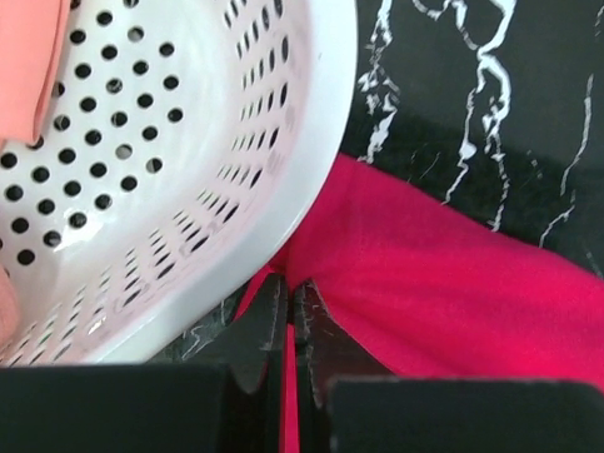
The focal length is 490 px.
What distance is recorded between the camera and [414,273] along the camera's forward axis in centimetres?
20.0

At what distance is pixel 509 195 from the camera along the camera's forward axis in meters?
0.22

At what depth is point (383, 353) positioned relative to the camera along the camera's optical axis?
0.09 m

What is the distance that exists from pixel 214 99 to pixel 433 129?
0.304ft

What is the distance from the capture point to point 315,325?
10.4 centimetres

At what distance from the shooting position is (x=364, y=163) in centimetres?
20.6

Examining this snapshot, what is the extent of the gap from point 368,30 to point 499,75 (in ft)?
0.20

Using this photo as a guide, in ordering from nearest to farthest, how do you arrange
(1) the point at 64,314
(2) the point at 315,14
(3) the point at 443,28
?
(2) the point at 315,14
(1) the point at 64,314
(3) the point at 443,28

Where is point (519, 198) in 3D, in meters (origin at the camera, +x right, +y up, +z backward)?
(0.098, 0.013, -0.219)

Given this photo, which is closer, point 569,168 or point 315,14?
point 315,14

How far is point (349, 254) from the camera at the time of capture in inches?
7.58

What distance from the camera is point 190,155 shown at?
0.19m

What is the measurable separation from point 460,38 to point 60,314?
7.49 inches

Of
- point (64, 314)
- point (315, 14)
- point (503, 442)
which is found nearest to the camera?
point (503, 442)

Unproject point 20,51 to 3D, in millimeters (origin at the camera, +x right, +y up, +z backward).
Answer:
(-96, 60, -165)

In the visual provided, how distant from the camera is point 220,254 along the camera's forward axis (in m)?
0.11

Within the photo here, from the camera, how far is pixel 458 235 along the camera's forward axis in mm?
207

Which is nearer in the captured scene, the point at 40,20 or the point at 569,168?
the point at 40,20

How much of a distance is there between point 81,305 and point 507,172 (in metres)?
0.18

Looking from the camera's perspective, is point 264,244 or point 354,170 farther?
point 354,170

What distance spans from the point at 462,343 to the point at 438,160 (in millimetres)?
79

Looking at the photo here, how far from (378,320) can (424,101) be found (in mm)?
94

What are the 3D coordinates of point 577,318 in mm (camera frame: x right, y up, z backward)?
(124, -41, -219)
